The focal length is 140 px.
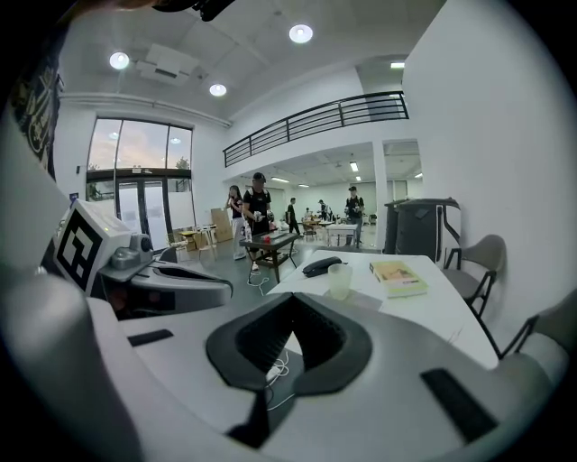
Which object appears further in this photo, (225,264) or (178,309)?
(225,264)

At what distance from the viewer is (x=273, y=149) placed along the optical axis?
3721 millimetres

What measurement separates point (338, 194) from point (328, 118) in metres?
3.18

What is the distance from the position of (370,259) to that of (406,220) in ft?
3.09

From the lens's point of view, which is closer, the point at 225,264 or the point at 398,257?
the point at 398,257

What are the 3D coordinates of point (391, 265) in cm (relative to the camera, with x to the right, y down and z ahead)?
(44.4, 16.7, 52.2)

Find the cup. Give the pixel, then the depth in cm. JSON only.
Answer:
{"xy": [339, 281], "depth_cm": 39.6}

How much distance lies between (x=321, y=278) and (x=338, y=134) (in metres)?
3.36

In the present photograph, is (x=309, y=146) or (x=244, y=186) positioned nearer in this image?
(x=309, y=146)

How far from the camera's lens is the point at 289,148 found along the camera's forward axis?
3.44 meters

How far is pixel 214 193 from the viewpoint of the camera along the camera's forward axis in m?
4.90

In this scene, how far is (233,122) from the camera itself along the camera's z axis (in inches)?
180.83

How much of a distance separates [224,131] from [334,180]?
17.178 feet

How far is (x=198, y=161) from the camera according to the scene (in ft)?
13.88

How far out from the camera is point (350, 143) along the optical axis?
8.623 ft

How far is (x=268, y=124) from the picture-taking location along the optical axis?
376.3 cm

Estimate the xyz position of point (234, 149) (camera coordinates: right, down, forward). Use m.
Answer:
(-2.223, -3.037, 4.566)

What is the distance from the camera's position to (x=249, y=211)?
6.466ft
